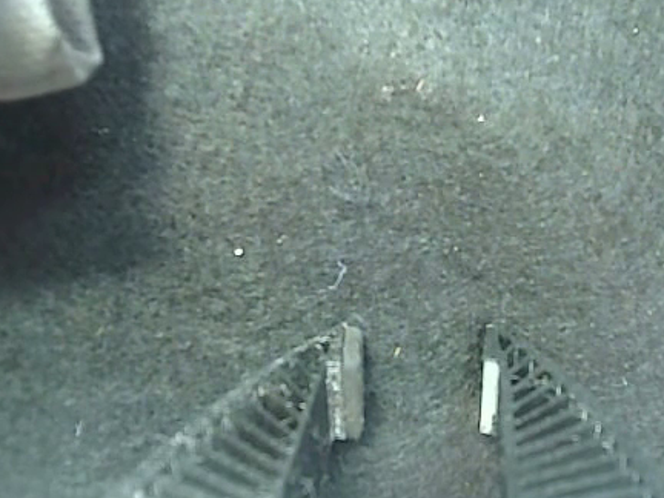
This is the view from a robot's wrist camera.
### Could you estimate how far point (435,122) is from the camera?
4.6 in

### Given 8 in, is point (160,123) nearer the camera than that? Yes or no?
Yes

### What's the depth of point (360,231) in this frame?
4.8 in

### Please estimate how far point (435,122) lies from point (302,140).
0.9 in

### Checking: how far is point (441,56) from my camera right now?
4.6 in

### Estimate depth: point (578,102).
4.6 in

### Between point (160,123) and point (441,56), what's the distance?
1.9 in

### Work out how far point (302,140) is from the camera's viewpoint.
4.7 in

